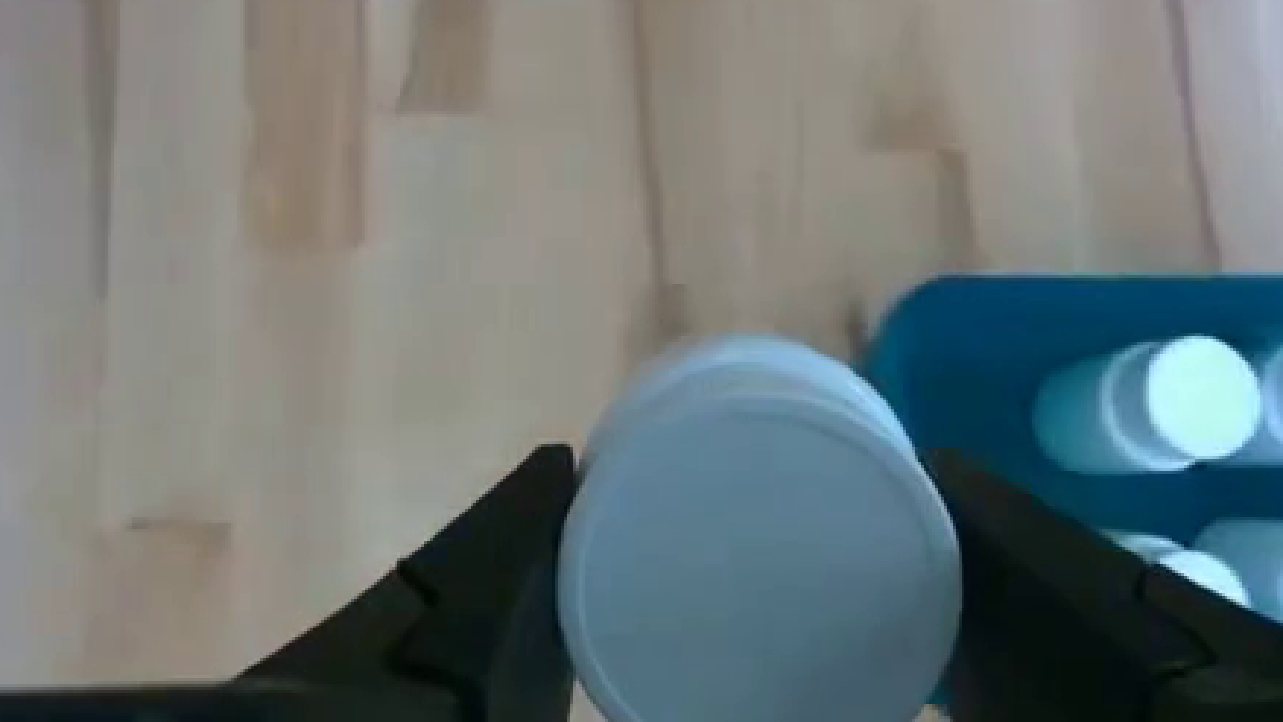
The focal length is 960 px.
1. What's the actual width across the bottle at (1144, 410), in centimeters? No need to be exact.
4 centimeters
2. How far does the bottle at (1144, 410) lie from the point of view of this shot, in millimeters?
278 millimeters
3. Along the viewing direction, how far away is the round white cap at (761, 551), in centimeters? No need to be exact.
8 centimeters
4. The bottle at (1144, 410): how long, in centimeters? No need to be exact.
8 centimeters
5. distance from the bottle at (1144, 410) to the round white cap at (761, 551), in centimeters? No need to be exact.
24 centimeters
